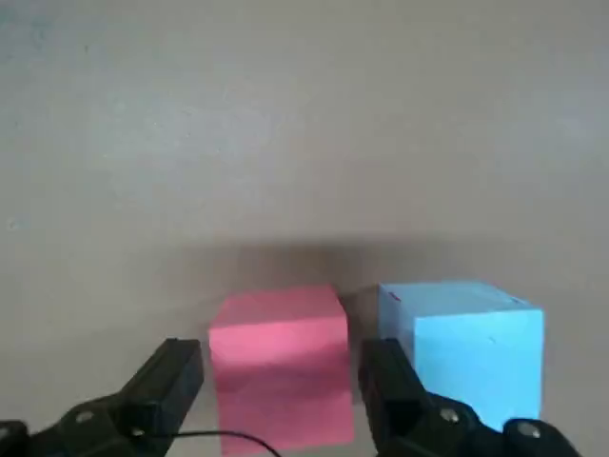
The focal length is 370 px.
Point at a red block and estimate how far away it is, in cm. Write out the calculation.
Location: (278, 342)
Opposite edges: (214, 377), (349, 362)
Size in pixels = sqrt((349 - 214)**2 + (377 - 362)**2) = 136 px
True size ~ 5.7 cm
Distance from the camera = focal length * true size / size in pixels = 370 * 5.7 / 136 = 15.5 cm
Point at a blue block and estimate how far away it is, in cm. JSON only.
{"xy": [470, 338], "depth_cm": 16.4}
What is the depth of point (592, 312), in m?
0.23
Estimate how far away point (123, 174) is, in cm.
20.0
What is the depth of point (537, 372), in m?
0.17
